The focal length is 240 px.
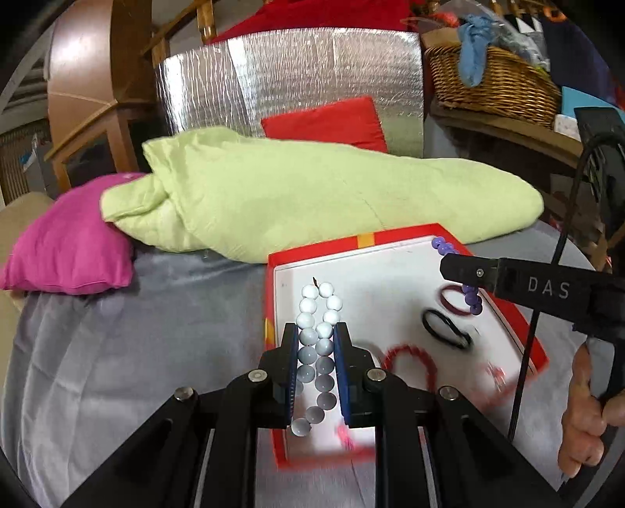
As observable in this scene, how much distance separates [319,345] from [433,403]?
0.229ft

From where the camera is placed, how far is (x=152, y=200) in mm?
305

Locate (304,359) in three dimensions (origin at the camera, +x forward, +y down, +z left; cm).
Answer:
(12.1, 4.9, 0.4)

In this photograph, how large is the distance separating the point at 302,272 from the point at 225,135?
1.084 feet

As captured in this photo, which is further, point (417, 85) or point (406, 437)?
point (417, 85)

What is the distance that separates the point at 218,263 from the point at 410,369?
1.055 ft

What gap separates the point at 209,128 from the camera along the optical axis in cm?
39.1

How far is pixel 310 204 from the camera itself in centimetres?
31.4

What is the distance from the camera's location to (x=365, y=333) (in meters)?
0.239

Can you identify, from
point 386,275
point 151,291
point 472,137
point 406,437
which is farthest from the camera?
point 472,137

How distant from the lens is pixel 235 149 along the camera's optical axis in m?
0.337

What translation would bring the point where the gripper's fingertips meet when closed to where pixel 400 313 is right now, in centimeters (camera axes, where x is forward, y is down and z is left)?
(11.9, 1.6, -9.8)

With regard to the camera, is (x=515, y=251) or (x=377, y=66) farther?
(x=377, y=66)

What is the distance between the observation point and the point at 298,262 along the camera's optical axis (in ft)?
1.110

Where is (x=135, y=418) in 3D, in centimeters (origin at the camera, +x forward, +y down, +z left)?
(16.9, 16.6, 19.4)

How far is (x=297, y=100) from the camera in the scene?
27.76 inches

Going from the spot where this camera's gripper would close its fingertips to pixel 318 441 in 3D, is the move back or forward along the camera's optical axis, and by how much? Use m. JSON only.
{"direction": "forward", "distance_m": 0.032}

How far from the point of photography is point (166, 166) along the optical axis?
30.6 centimetres

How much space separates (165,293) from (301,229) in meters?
0.257

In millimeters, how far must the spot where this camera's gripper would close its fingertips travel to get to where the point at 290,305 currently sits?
158

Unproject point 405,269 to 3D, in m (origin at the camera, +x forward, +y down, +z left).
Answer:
(0.300, 0.003, -0.124)

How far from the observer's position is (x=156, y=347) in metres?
0.257

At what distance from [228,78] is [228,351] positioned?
870mm

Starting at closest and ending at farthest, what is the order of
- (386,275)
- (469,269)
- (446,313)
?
(469,269) < (446,313) < (386,275)

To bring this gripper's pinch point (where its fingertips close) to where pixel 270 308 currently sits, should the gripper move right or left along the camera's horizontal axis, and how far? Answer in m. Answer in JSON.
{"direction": "left", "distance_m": 0.046}

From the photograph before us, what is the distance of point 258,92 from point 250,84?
0.136 feet

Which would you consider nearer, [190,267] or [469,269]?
[469,269]
